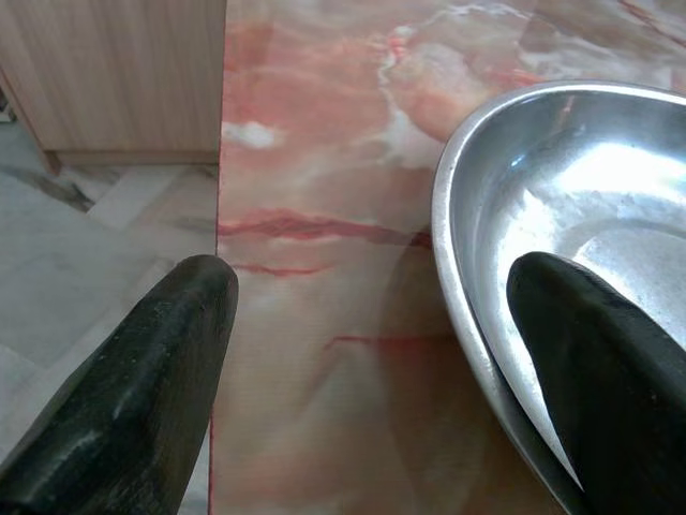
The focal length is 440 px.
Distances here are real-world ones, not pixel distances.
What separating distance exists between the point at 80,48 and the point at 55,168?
36.3 cm

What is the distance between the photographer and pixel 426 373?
11.8cm

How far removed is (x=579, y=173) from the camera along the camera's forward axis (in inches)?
6.60

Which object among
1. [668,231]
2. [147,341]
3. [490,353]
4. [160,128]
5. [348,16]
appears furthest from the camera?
[160,128]

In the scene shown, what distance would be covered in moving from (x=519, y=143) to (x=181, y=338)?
13.7 cm

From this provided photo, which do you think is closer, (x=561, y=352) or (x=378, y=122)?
(x=561, y=352)

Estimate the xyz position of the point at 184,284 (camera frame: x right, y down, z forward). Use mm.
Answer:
(-31, 6, 81)

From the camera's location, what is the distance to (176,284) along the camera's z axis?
8.1cm

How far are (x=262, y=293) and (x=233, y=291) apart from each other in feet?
0.101

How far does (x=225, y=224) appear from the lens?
142 mm

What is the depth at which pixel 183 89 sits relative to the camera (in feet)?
3.179

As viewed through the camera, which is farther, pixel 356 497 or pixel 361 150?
pixel 361 150

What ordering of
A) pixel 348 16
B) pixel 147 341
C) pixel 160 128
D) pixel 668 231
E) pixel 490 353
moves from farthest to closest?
pixel 160 128, pixel 348 16, pixel 668 231, pixel 490 353, pixel 147 341

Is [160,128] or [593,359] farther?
[160,128]

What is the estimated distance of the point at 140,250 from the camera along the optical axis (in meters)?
1.017

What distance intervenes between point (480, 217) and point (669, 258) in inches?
2.92

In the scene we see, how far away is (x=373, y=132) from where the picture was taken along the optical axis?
0.606 ft

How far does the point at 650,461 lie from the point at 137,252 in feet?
3.583

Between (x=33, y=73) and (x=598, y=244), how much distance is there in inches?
43.57

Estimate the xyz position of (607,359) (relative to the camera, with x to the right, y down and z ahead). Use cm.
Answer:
(4.0, 1.6, 6.7)

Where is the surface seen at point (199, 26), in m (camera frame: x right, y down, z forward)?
(-0.298, -0.461, 0.872)

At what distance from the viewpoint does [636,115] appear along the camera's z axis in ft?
0.561

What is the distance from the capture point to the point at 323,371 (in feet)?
0.375
